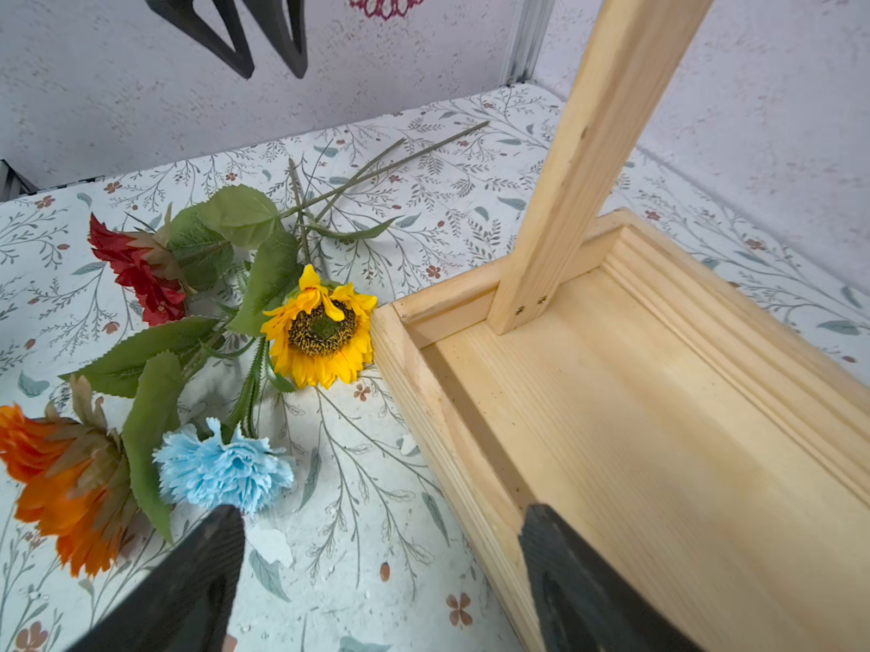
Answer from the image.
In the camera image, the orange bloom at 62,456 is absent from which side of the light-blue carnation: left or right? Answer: Right.
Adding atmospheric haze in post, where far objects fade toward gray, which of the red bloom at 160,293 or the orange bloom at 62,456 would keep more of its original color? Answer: The orange bloom.
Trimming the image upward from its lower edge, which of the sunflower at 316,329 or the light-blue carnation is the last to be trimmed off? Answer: The sunflower.
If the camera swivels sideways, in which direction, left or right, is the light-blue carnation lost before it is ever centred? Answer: Right.
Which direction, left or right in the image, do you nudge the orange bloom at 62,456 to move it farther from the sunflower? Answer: Left.
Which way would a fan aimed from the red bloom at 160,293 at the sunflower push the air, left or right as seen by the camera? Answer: Right.
